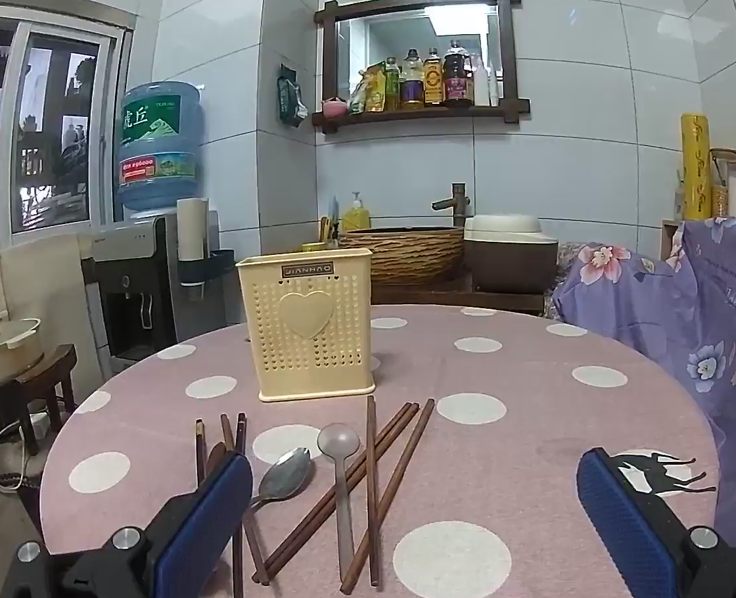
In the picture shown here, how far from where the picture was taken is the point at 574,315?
841 millimetres

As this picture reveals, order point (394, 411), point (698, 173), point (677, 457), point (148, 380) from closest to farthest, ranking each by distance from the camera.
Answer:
point (677, 457)
point (394, 411)
point (148, 380)
point (698, 173)

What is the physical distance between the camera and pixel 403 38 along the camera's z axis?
4.261 ft

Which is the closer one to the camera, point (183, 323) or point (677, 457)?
point (677, 457)

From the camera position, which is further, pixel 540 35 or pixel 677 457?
pixel 540 35

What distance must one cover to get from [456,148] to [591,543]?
1.342 metres

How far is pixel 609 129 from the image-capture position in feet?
3.731

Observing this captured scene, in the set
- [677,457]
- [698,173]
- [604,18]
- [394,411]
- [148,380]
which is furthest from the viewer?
[604,18]

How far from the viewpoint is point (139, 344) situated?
1124 mm

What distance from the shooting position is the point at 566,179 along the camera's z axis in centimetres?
123.0

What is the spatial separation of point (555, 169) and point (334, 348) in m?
1.164

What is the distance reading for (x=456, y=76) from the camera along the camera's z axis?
3.837ft

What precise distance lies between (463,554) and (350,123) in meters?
1.433

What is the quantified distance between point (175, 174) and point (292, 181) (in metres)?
0.421

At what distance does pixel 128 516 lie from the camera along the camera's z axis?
23.8 cm

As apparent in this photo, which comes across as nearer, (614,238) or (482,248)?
(482,248)

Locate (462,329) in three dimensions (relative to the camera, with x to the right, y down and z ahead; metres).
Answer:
(0.157, 0.050, 0.656)

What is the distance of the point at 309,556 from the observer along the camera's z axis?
8.33 inches

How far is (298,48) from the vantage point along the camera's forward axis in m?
1.266

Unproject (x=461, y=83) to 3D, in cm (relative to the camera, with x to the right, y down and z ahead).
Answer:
(28.3, -71.3, 116.4)

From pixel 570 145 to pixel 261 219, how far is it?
3.441ft

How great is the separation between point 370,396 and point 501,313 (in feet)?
1.390

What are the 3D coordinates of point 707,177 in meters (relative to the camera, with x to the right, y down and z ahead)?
(1.013, -0.412, 0.871)
